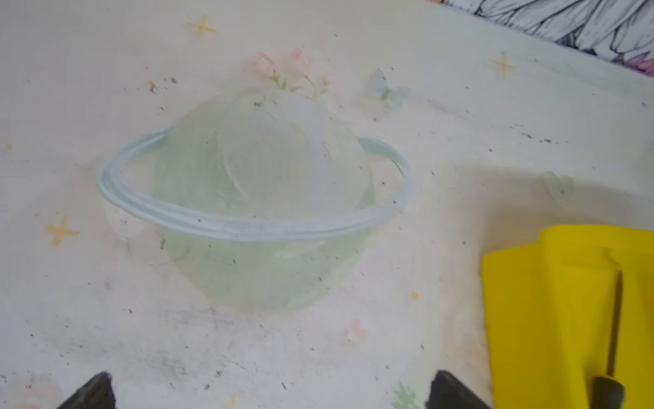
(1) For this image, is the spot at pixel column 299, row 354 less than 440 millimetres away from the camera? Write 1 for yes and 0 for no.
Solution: 1
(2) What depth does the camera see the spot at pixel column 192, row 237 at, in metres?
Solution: around 0.251 metres
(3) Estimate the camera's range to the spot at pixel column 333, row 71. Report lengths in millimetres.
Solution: around 335 millimetres
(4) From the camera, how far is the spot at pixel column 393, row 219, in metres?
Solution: around 0.307 metres
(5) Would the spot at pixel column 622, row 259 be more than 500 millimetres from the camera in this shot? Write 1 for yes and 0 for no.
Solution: 0
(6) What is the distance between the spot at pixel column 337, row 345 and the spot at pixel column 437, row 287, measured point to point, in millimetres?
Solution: around 103 millimetres
